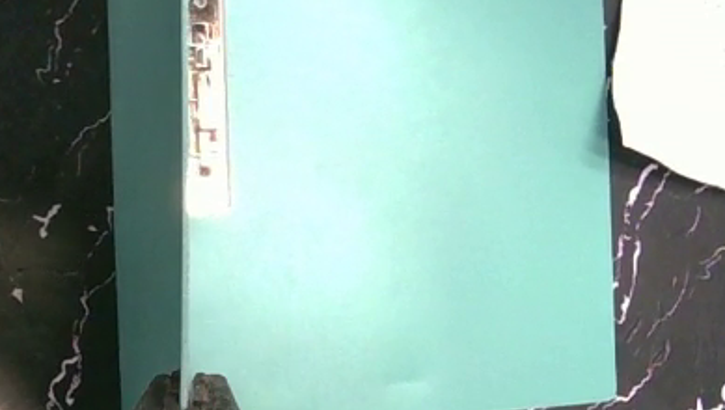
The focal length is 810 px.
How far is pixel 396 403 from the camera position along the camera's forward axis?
377 millimetres

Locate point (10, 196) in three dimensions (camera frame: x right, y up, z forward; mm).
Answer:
(-151, 5, 332)

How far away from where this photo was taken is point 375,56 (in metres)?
0.381

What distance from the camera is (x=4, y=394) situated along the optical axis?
32.4cm

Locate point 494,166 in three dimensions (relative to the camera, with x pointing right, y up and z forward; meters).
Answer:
(0.061, 0.017, 0.405)

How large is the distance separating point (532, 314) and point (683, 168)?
4.62 inches

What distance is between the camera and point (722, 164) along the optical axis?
1.520ft

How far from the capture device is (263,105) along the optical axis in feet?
1.173

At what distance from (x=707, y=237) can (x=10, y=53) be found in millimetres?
362

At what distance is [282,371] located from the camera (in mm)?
354

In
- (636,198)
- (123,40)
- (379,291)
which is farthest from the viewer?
(636,198)

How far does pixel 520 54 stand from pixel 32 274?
0.830 ft

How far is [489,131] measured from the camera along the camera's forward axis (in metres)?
0.405

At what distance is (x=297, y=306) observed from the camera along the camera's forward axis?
0.357 metres

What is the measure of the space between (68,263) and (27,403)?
0.064 m

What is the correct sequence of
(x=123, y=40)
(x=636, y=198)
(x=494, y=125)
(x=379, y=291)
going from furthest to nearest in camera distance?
(x=636, y=198)
(x=494, y=125)
(x=379, y=291)
(x=123, y=40)

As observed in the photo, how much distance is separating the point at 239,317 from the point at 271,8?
0.135 meters

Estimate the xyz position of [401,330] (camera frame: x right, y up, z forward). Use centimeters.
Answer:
(1.7, -5.8, 37.7)

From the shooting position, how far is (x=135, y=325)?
32.6cm

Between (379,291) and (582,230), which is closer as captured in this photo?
(379,291)

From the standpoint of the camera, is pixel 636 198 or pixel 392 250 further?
pixel 636 198

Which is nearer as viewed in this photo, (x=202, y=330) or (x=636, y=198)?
(x=202, y=330)

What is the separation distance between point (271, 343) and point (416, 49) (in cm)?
15.1
